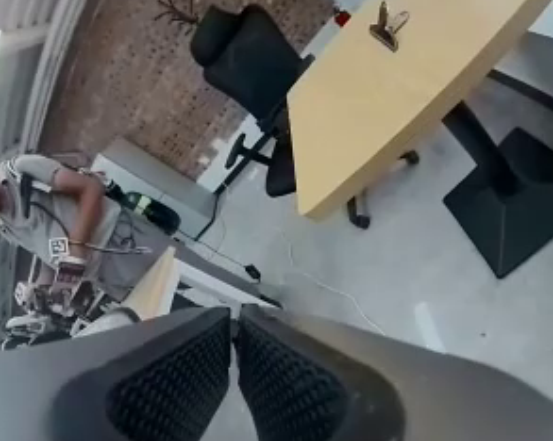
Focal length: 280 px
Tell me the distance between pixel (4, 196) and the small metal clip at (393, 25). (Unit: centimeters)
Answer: It comes to 134.1 centimeters.
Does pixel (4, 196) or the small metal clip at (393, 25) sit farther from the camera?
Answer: The more distant is pixel (4, 196).
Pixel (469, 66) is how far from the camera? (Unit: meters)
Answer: It's roughly 0.303 meters from the lens.
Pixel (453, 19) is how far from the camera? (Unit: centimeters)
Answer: It's roughly 34.6 centimeters from the lens.
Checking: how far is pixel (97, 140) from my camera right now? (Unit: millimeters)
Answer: Looks like 3118 millimeters.
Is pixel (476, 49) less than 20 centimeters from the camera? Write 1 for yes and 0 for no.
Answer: 0
